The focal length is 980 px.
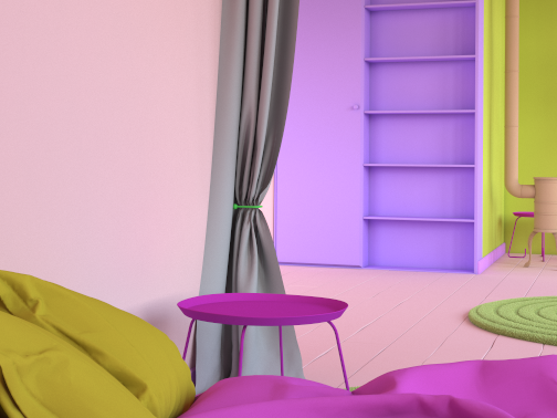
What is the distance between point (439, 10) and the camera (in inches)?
343

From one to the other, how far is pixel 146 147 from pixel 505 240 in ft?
24.9

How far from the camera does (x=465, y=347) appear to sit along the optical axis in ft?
16.8

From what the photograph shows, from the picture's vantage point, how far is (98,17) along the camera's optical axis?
319cm

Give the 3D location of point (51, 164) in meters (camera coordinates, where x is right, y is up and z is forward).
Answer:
(-0.69, 0.14, 2.95)

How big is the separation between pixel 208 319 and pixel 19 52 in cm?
106

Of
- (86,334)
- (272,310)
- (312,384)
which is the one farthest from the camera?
(272,310)

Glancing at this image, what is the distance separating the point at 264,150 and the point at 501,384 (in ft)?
7.01

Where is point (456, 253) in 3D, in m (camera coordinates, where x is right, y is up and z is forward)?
(1.58, -0.39, 8.76)

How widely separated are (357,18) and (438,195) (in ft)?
5.68

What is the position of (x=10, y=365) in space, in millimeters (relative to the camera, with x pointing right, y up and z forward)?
(-487, -284, 1787)

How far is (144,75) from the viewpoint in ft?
11.6

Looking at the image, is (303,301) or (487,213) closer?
(303,301)

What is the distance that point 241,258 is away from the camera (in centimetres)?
418

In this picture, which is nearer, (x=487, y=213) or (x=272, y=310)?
(x=272, y=310)

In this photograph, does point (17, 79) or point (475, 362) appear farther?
point (17, 79)

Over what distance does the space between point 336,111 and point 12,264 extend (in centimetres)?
623

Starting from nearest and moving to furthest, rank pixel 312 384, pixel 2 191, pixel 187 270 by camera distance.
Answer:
pixel 312 384
pixel 2 191
pixel 187 270

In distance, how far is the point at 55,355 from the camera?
6.24 ft

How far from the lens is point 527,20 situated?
1036 cm

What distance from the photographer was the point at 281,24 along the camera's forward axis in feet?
14.1

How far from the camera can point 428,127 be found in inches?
346

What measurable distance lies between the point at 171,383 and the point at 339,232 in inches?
254
